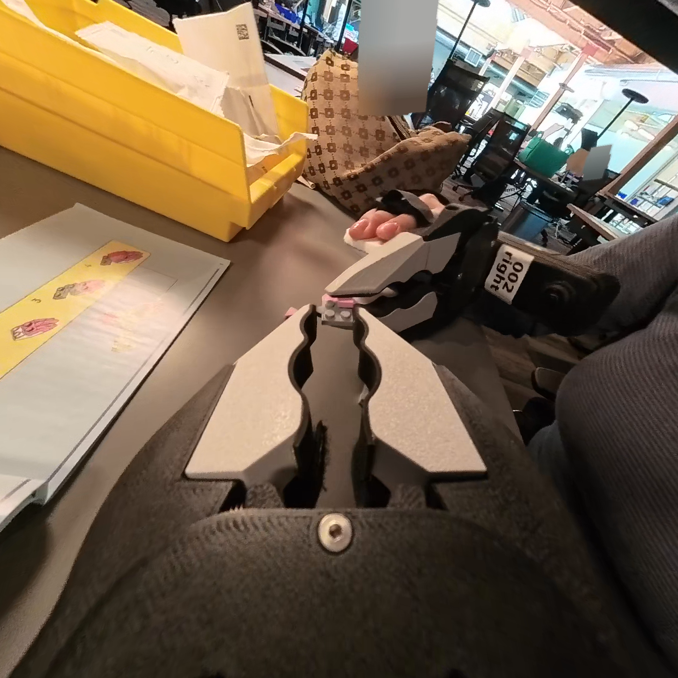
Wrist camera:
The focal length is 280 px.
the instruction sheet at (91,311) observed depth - 17.7 cm
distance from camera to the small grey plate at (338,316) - 15.1 cm
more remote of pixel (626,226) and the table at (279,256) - pixel (626,226)
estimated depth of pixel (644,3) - 352.5 cm
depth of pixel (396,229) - 18.3 cm
